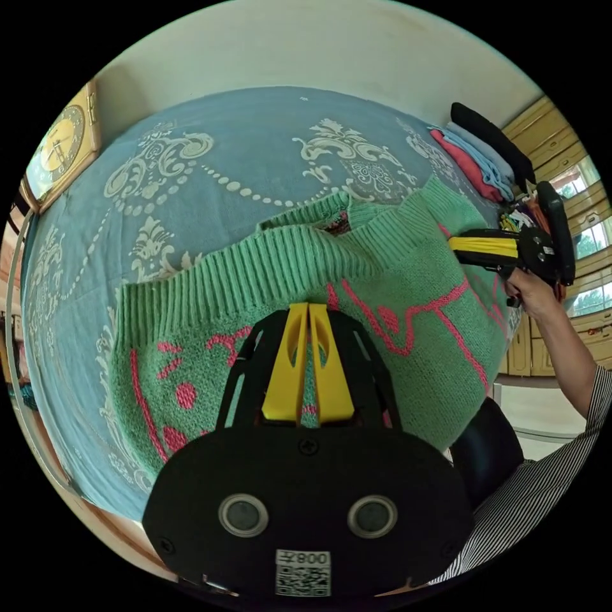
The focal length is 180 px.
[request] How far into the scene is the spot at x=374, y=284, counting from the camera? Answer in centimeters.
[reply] 20.5 cm
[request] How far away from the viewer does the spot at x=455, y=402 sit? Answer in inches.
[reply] 5.5 in
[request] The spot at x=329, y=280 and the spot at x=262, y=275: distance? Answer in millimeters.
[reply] 71 mm
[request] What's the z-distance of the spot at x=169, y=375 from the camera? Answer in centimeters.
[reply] 13.9 cm
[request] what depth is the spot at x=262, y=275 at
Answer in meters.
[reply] 0.175 m
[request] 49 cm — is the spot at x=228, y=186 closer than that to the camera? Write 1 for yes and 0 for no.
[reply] 1
